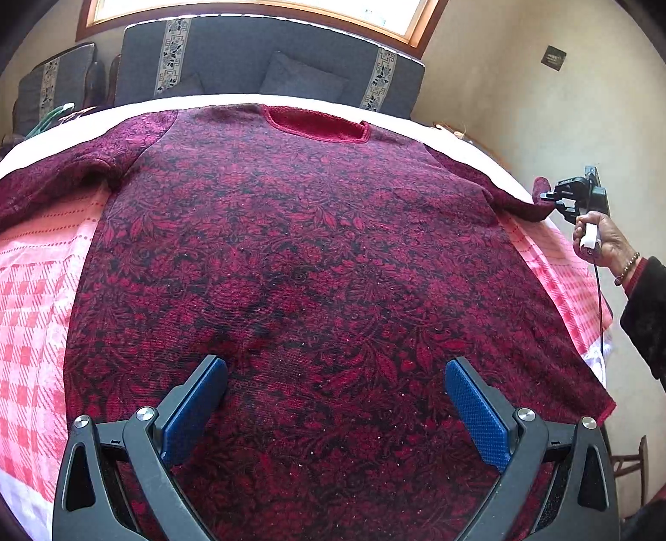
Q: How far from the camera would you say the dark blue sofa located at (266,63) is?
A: 88.0 centimetres
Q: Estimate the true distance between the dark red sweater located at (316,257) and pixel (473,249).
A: 16.7 centimetres
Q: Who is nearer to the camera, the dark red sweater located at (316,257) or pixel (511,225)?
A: the dark red sweater located at (316,257)
